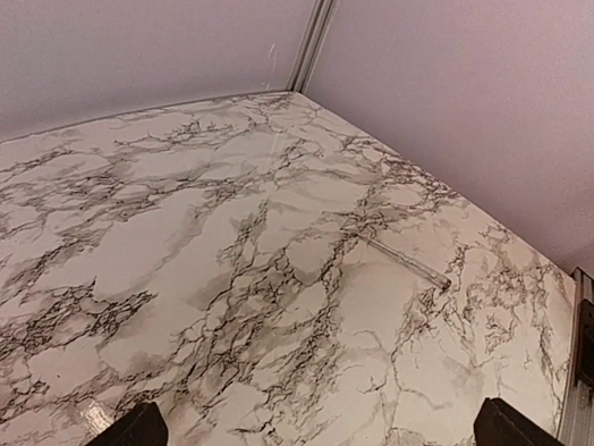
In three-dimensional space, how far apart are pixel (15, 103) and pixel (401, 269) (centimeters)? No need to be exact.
55 cm

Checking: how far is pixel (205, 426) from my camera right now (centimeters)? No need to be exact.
24 cm

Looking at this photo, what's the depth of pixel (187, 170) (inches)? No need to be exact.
18 in

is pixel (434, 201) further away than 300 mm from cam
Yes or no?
yes

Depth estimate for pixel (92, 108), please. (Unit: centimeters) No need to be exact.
51 cm

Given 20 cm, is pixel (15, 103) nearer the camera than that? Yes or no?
no

